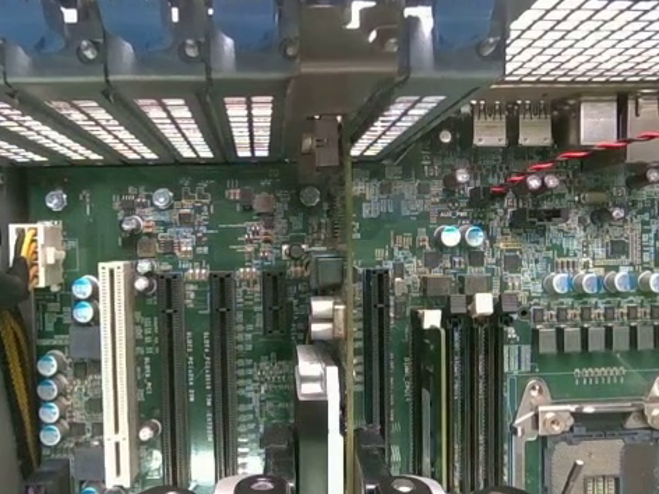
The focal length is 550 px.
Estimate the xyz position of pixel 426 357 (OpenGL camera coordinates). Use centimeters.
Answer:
(3.8, -4.4, -21.8)

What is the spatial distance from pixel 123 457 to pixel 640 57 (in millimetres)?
223

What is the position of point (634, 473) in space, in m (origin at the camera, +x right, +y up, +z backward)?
(0.128, -0.096, -0.236)

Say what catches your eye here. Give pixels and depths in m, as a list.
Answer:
- green motherboard [210,226]: 0.217 m
- gpu [319,395]: 0.152 m

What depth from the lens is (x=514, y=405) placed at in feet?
0.76

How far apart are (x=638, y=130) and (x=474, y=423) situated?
0.421ft

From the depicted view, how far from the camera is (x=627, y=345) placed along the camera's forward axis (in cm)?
23.3

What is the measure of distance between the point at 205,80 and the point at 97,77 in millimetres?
22

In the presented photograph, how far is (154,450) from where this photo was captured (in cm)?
21.2

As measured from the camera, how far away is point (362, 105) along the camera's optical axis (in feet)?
0.44

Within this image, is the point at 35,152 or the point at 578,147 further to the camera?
the point at 578,147

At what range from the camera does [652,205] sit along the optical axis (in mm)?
240

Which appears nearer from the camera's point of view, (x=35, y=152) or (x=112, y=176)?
(x=35, y=152)

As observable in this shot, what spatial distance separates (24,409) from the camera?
198 mm

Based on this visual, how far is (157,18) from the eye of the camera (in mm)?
99

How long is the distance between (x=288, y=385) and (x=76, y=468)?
9.0 cm

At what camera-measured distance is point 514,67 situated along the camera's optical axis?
17.9 centimetres

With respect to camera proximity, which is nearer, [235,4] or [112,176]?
[235,4]
